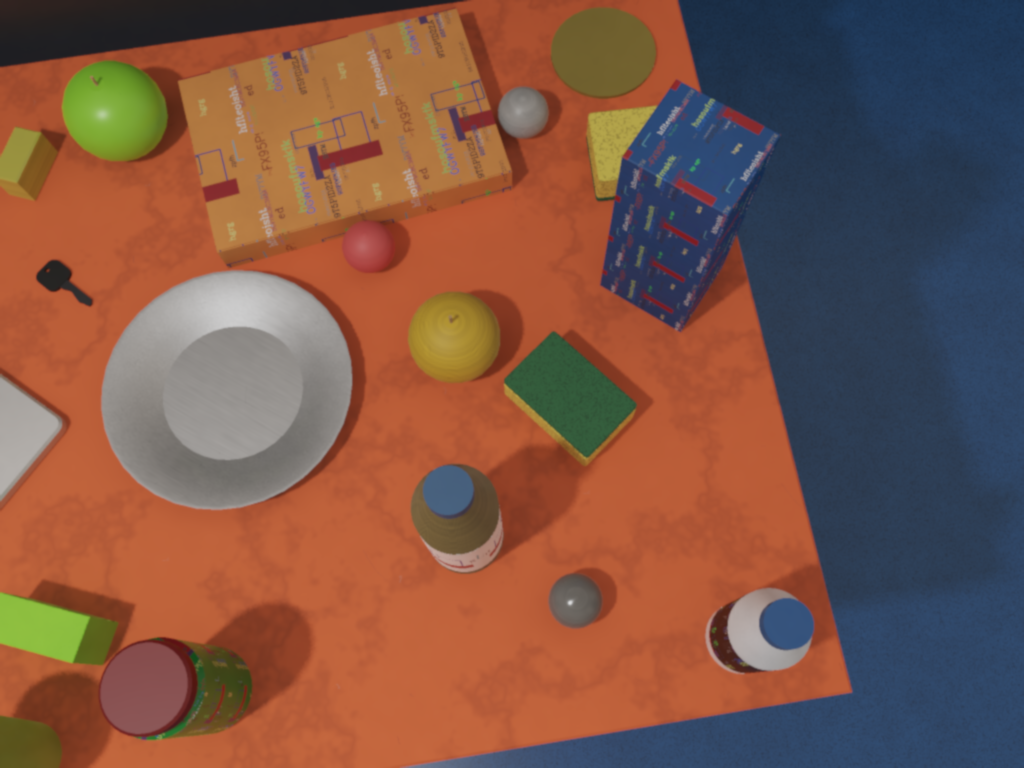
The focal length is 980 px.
(1) Edge to edge, how wide is the ball seen at (x=575, y=600) (mm)? Reply in plain English.
Solution: Close to 38 mm.
(2) Judging by the image, how wide do you think the plate is (mm)? Reply in plain English.
Solution: Best guess: 195 mm.
(3) Report the depth value at the plate. Measure in mm. Reply in plain English.
Solution: Roughly 784 mm from the viewpoint.
(4) length the book please
Measure in mm. Reply in plain English.
Solution: 247 mm, roughly.
(5) the depth at the ball seen at (x=575, y=600) (mm)? Reply in plain English.
Solution: 693 mm from the camera.
(6) How far back from the lens is the book (mm)? Reply in plain English.
Solution: The camera is 821 mm from the book.
